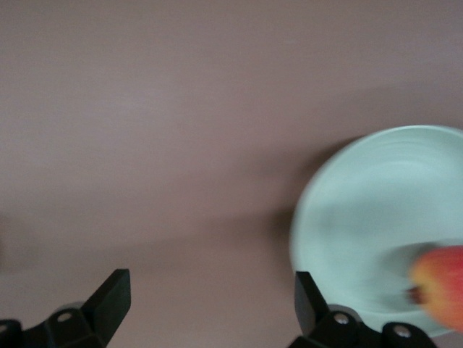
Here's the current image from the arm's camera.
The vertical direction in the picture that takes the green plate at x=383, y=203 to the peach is down.
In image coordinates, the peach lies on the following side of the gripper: right.
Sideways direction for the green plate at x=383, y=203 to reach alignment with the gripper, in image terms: left.
